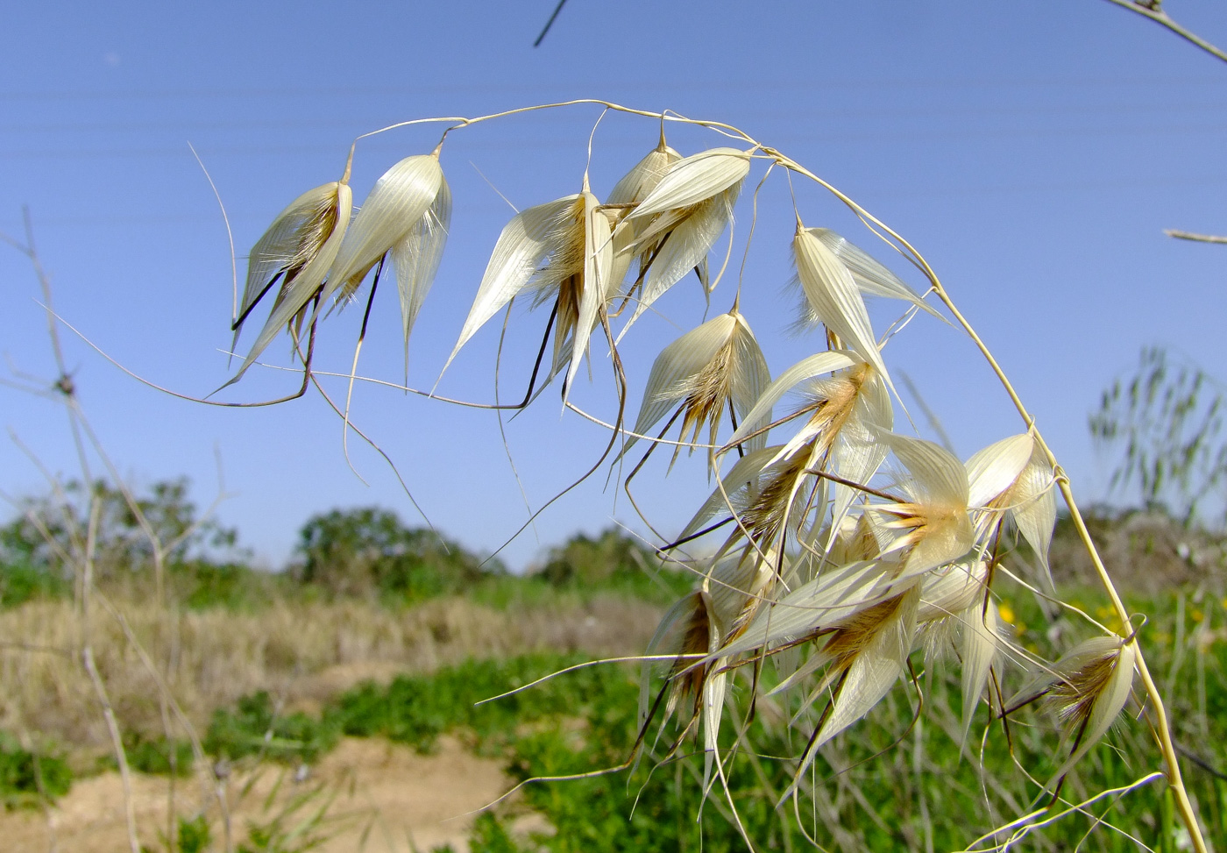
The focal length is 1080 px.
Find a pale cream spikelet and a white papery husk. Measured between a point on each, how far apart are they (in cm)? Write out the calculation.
Pale cream spikelet: at (551, 272), depth ≈ 12.5 cm
White papery husk: at (861, 666), depth ≈ 12.0 cm
Difference in the image plane ≈ 5.6 cm
Depth difference = 12.5 - 12.0 = 0.5 cm
Distance = √(difference in the image plane² + depth difference²) = √(5.6² + 0.5²) = 5.6 cm
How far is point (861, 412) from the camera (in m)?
0.122
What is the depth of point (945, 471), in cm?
11.7
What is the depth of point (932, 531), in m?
0.118
